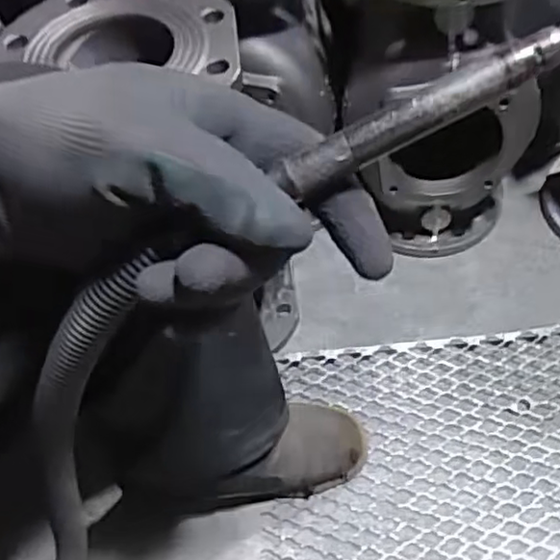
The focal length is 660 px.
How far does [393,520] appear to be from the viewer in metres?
0.68

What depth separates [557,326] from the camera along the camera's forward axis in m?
0.78

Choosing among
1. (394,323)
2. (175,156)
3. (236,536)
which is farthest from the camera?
(394,323)

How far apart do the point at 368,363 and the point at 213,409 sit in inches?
11.22

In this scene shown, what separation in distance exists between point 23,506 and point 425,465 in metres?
0.42

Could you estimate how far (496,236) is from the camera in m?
0.89

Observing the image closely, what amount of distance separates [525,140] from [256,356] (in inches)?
16.39

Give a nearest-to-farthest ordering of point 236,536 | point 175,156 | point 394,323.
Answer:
point 175,156
point 236,536
point 394,323

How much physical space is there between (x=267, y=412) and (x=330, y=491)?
155 millimetres

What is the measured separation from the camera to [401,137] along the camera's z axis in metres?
0.27

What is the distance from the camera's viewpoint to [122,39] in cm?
65.8

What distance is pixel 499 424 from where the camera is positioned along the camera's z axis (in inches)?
28.49

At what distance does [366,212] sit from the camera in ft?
0.91

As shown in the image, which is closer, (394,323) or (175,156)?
(175,156)

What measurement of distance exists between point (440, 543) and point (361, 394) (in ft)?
0.65

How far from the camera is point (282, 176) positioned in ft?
0.89

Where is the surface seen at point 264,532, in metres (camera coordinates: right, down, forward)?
(-0.017, 0.277, 0.698)

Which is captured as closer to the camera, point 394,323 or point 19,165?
point 19,165

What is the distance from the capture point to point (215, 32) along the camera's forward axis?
24.66 inches

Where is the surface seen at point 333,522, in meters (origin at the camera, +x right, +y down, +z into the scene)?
(0.058, 0.266, 0.690)

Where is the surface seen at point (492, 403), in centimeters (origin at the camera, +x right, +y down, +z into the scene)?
(25.0, 14.6, 74.1)

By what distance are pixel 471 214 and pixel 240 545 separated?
1.695ft
